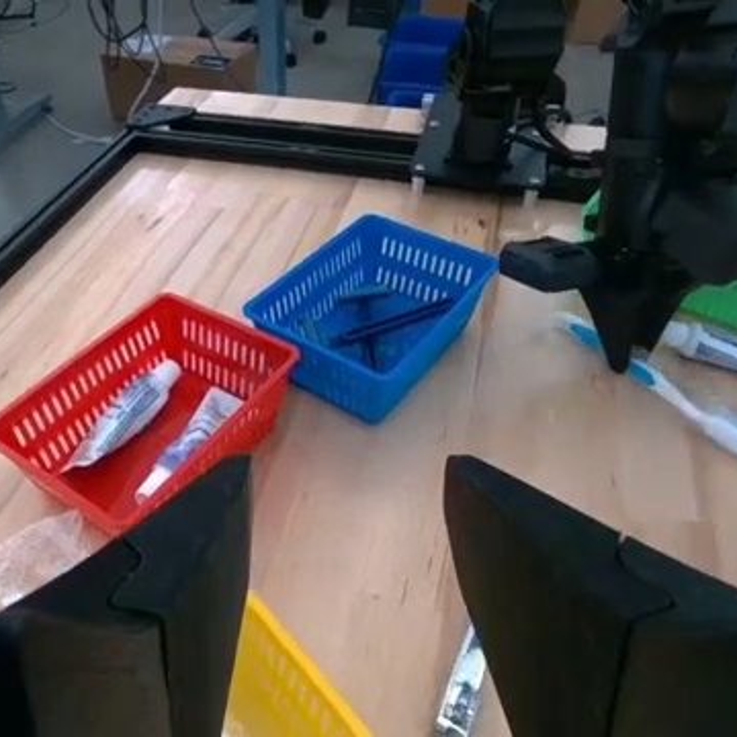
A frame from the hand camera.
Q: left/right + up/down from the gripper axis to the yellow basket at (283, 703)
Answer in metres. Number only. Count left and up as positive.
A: 0.014, -0.161
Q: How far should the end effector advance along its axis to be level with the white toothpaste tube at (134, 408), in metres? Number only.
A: 0.275
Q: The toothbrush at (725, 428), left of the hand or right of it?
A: right
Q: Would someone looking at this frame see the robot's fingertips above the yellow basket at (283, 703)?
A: yes
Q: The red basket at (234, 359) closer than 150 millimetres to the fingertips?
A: no
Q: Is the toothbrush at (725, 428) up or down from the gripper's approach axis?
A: down
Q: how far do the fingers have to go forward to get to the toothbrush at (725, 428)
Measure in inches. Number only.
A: 10.9
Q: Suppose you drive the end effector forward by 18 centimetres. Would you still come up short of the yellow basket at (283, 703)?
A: no
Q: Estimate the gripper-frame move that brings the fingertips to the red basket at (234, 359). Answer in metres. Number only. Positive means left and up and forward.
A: 0.048, -0.079, 0.302
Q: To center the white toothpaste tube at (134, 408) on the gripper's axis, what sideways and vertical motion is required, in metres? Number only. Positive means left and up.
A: 0.107, -0.102
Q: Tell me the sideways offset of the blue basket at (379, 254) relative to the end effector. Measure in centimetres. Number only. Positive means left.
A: -5.5
